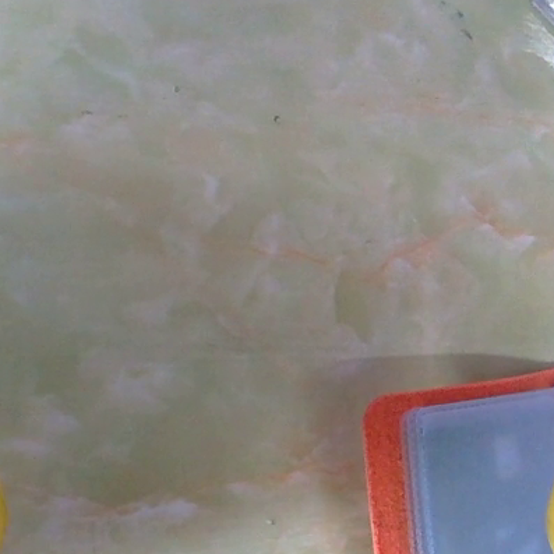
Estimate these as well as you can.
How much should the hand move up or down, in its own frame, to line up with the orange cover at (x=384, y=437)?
0.032m down

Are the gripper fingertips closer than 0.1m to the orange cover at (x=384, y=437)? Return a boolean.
true

